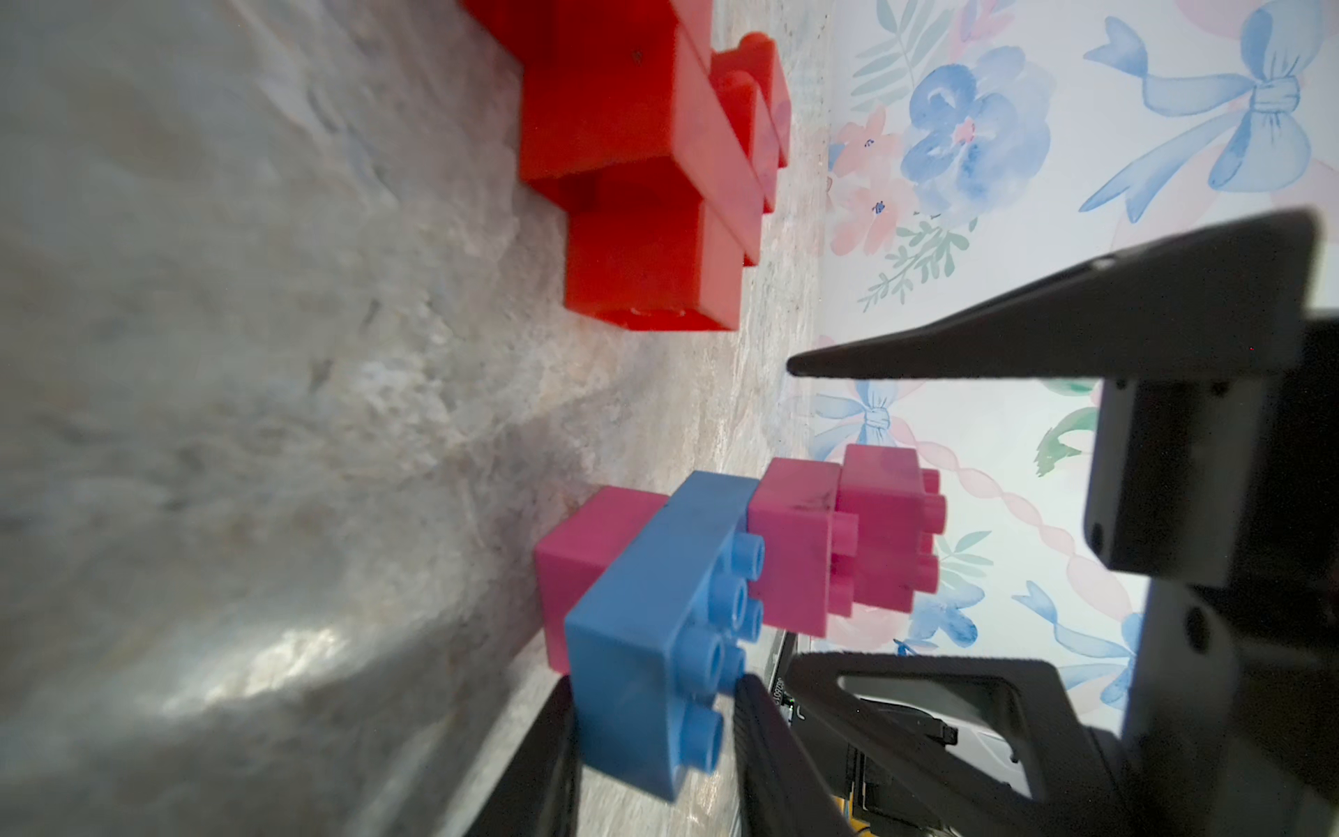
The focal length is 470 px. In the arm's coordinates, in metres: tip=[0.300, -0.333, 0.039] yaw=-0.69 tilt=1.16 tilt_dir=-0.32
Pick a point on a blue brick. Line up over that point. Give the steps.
Blue brick: at (652, 638)
Spot straight below the gripper: (565, 660)
Offset right in the image ≈ -0.019 m (as if seen from straight overhead; perspective puts the point's pixel right of the landing spot)
Offset up in the image ≈ 0.023 m
Image right, in the arm's axes = (cos(yaw), sin(yaw)) = (cos(-0.69), sin(-0.69)) = (0.771, -0.637)
Image up, in the arm's axes = (-sin(yaw), cos(yaw)) = (0.637, 0.771)
Move = offset right * image right + offset up * image up = -0.019 * (0.771, -0.637) + 0.023 * (0.637, 0.771) = (0.000, 0.030) m
Target = tip + move = (0.300, -0.333) + (0.000, 0.030) = (0.300, -0.303) m
Length of the move = sqrt(0.000^2 + 0.030^2) = 0.030 m
Lined up before the move (within 0.02 m)? 0.030 >= 0.02, so no
